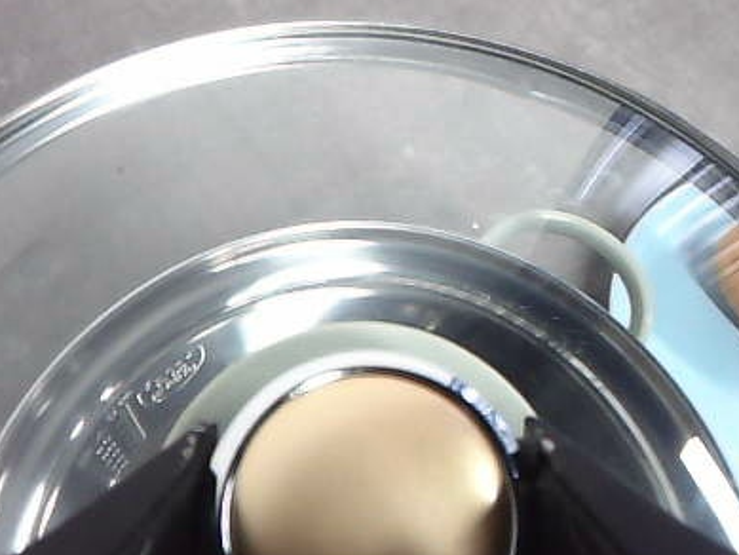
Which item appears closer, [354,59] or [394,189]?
[354,59]

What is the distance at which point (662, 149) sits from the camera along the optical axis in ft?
0.598

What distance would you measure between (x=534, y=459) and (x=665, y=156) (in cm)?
9.2

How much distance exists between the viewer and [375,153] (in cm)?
49.4

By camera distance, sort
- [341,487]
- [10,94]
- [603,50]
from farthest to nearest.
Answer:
[603,50] → [10,94] → [341,487]

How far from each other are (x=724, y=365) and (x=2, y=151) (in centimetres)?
37.4

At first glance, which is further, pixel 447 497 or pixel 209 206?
pixel 209 206

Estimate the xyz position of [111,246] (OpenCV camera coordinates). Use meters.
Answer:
(-0.133, -0.016, 0.444)

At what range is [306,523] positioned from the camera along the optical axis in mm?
105

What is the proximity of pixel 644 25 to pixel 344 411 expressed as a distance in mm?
480

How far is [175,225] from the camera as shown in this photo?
1.488ft

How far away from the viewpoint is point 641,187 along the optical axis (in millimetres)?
490

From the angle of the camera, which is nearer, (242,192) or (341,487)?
(341,487)

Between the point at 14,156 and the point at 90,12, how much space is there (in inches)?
14.09

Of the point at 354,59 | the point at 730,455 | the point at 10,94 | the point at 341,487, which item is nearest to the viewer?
the point at 341,487

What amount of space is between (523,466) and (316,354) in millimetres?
32

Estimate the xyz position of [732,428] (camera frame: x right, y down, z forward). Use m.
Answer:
(0.177, 0.074, 0.423)

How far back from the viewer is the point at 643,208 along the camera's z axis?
468 millimetres

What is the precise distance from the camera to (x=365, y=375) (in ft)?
0.370

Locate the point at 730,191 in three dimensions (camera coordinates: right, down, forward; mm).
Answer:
(72, -17, 174)

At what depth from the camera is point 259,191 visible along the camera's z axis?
18.65 inches

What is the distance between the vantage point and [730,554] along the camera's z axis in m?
0.089

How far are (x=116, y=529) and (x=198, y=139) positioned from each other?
15.98 inches
